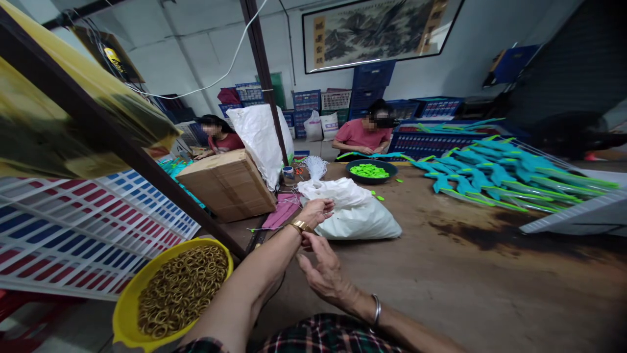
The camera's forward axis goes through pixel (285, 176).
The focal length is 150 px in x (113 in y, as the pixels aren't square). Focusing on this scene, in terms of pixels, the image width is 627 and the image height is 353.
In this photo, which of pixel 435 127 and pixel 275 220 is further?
pixel 435 127

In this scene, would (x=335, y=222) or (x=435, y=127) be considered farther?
(x=435, y=127)

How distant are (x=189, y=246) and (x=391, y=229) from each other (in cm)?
80.6

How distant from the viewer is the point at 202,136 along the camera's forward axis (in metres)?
4.13

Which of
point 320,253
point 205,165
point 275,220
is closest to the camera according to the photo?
point 320,253

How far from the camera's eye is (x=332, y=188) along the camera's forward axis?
1.834 ft

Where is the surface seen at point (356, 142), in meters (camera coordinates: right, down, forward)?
(0.657, -0.410, 1.401)

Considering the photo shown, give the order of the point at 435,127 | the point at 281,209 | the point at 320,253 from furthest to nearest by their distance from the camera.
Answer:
the point at 435,127 → the point at 281,209 → the point at 320,253

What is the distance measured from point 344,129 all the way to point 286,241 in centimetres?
137.5

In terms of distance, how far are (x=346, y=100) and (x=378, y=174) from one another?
9.802 ft

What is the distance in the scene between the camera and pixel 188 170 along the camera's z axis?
605 mm

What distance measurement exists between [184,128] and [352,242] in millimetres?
4948

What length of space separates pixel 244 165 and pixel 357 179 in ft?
2.58

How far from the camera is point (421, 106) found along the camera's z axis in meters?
2.91

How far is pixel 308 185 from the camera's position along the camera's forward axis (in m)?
0.84

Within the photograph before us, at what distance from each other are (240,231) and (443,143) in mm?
1945

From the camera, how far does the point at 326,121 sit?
3290mm

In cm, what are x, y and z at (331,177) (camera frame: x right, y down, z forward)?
(32.2, 1.6, 106.5)

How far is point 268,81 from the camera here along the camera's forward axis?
2.484 feet

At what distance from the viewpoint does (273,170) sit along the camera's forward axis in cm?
96.1

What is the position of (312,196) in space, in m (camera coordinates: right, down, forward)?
(0.120, 0.123, 0.678)

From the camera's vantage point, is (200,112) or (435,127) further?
(200,112)

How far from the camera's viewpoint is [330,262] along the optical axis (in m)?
0.25
